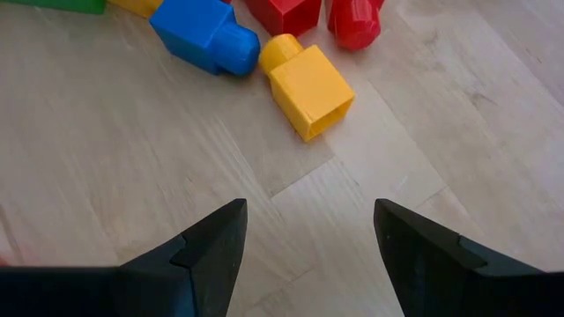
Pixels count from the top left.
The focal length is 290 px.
The camera's distance to the yellow block @ [303, 84] comes out to 6.0in.
Between the spot at pixel [23, 187] and the spot at pixel [315, 106], the lens is nearest to the spot at pixel [315, 106].
The z-distance from the camera to the blue block @ [207, 35] is 6.3in.
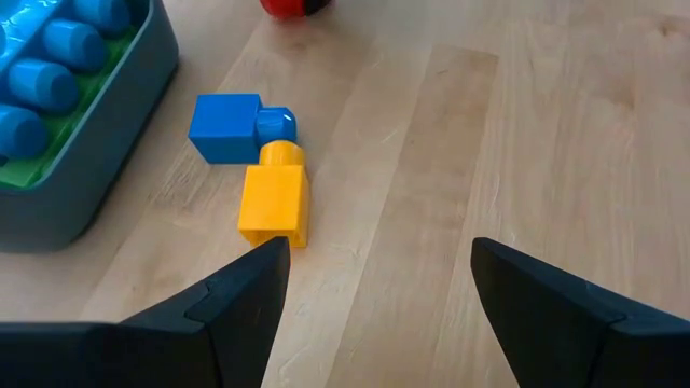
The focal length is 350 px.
The camera's distance to the spot at pixel [397, 246] comes out to 7.9in.
Between the yellow block @ [274, 203] and the spot at pixel [525, 281], the lens is nearest to the spot at pixel [525, 281].
The z-distance from the camera to the spot at pixel [260, 38] is 10.9in.
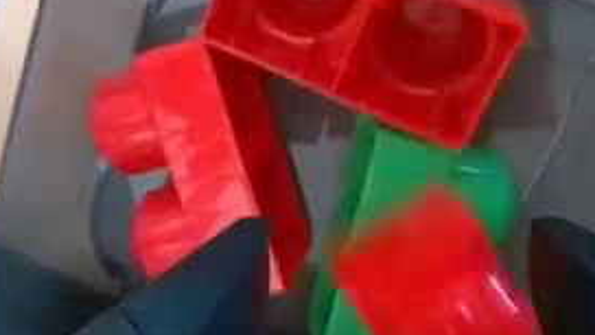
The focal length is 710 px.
The camera's distance to the spot at pixel [222, 77] comes out to 6.3in.
Between the spot at pixel [569, 301] and the spot at pixel [488, 47], the lens is nearest to the spot at pixel [569, 301].
The z-distance from the camera to the spot at pixel [222, 18] is 5.7in.
